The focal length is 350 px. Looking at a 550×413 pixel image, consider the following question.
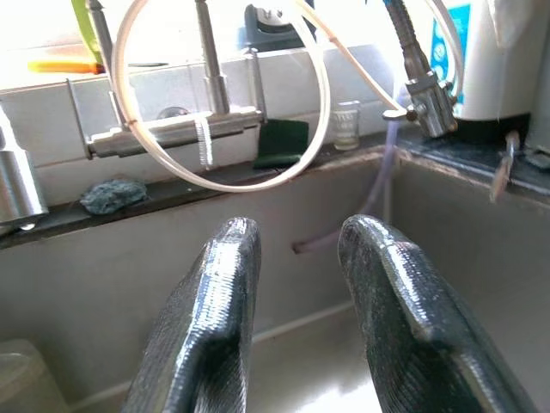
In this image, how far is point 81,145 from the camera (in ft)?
1.180

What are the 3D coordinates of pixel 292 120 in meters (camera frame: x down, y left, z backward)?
(-0.109, -0.018, -0.437)

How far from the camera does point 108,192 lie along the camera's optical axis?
0.355 metres

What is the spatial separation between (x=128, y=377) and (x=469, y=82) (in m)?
0.531

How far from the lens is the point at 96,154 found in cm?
34.1

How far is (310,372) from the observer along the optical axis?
414 millimetres

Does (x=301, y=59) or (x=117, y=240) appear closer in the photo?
(x=117, y=240)

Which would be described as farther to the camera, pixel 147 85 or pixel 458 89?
pixel 147 85

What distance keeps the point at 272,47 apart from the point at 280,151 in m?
0.134

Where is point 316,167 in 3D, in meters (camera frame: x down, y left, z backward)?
(-0.048, -0.046, -0.416)

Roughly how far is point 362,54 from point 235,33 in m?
0.166

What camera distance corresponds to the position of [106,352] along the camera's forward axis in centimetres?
40.2

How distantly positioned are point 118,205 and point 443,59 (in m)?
0.403

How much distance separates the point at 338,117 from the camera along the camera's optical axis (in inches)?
17.10

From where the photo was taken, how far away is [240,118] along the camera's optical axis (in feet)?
1.232

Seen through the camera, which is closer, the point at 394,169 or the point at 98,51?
the point at 98,51

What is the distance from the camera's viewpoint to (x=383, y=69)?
17.78 inches

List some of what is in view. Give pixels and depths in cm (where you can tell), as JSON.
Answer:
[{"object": "small glass", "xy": [347, 126]}, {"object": "dark green sponge", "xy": [283, 142], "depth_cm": 43.6}]
